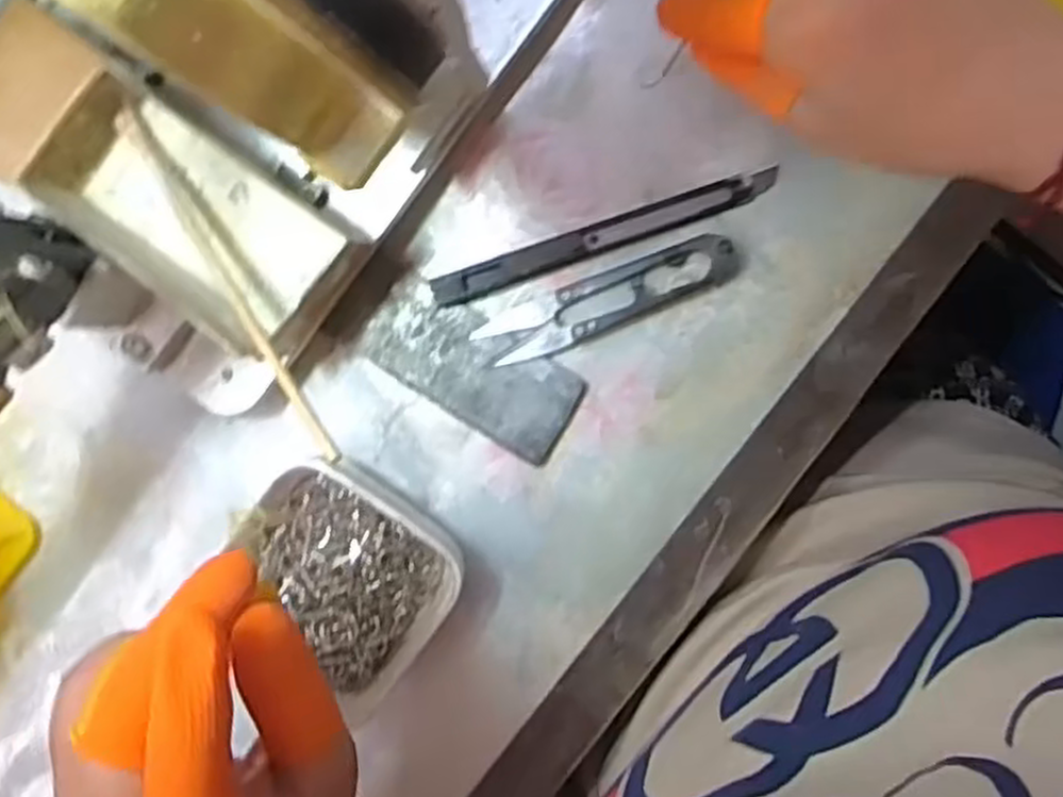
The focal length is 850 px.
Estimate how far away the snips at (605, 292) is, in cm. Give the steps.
Edges: (477, 342), (732, 239)
Physical span across the line of sight ≈ 10.4 cm
Span in pixels = sqrt((732 - 477)^2 + (342 - 239)^2) = 275 px
Distance = focal length * physical span / span in pixels = 850 * 10.4 / 275 = 32.1 cm
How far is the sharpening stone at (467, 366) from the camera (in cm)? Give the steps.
Edges: (379, 306), (566, 428)
Physical span across the line of sight ≈ 8.6 cm
Span in pixels = sqrt((566 - 379)^2 + (428 - 306)^2) = 223 px
Distance = focal length * physical span / span in pixels = 850 * 8.6 / 223 = 32.8 cm
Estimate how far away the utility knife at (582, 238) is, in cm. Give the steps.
Edges: (433, 296), (777, 176)
Physical span across the line of sight ≈ 13.9 cm
Span in pixels = sqrt((777 - 433)^2 + (296 - 176)^2) = 364 px
Distance = focal length * physical span / span in pixels = 850 * 13.9 / 364 = 32.5 cm
